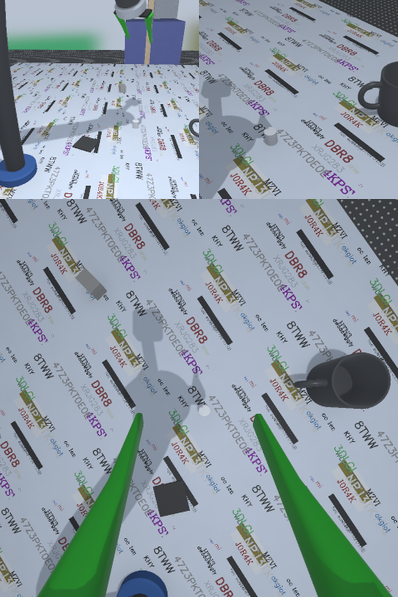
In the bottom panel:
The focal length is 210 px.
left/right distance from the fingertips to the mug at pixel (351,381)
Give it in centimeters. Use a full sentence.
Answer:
Taken left-right from the claw, the mug at pixel (351,381) is located 28 cm right.
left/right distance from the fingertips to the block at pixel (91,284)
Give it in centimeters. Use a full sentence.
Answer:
Taken left-right from the claw, the block at pixel (91,284) is located 17 cm left.
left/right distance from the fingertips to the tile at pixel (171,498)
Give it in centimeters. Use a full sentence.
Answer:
Taken left-right from the claw, the tile at pixel (171,498) is located 4 cm left.
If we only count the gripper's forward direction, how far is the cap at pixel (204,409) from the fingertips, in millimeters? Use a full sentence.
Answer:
Moving straight along its axis, the tool tip reaches the level of the cap at pixel (204,409) after 189 mm.
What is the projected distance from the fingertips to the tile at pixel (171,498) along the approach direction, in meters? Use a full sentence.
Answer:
The forward offset of the tile at pixel (171,498) from the gripper's fingertips along the tool axis is 0.11 m.
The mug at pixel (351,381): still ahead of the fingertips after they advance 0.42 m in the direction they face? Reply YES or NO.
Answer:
NO.
